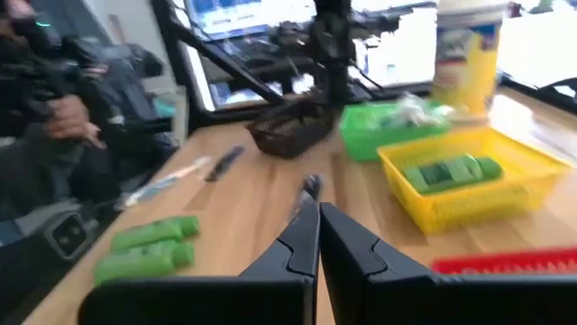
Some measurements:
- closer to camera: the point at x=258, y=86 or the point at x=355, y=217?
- The point at x=355, y=217.
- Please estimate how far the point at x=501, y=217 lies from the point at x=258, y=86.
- 0.547 meters.
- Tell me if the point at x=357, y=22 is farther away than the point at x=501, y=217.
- Yes.
